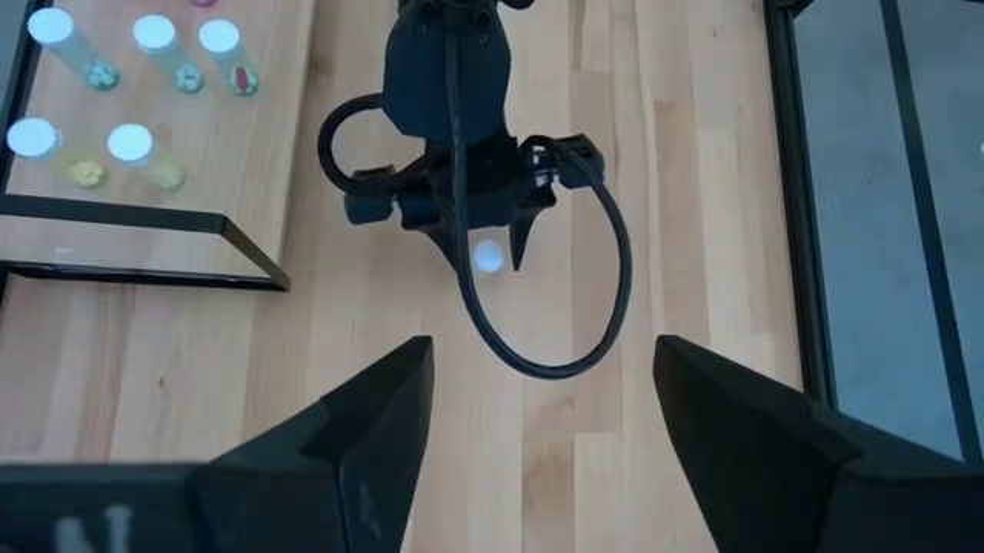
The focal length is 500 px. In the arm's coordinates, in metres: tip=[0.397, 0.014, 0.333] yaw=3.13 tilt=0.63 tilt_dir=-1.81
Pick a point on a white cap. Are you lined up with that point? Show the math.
White cap: pixel (49, 23)
Spot straight below the gripper: (439, 390)
Offset right in the image ≈ -0.279 m
Offset up in the image ≈ 0.238 m
Image right, in the arm's axes = (cos(yaw), sin(yaw)) = (cos(3.13), sin(3.13)) = (-1.000, 0.012)
Image up, in the arm's axes = (-sin(yaw), cos(yaw)) = (-0.012, -1.000)
Move = offset right × image right + offset up × image up = -0.279 × (-1.000, 0.012) + 0.238 × (-0.012, -1.000) = (0.276, -0.241) m
New position = tip + move = (0.397, 0.014) + (0.276, -0.241) = (0.673, -0.227) m
Distance to move = √(0.276² + (-0.241)²) = 0.366 m
Lined up (within 0.02 m)? 0.366 ≥ 0.02, so no
